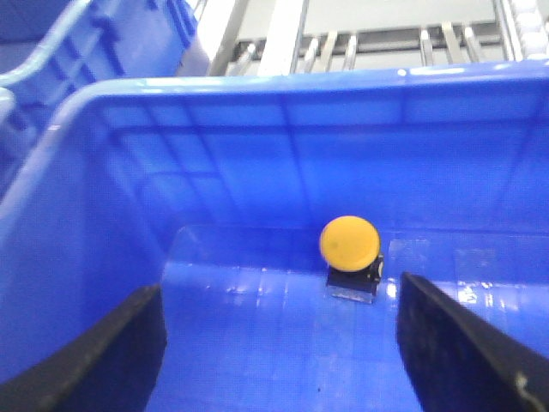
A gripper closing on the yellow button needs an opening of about 3.7 cm.
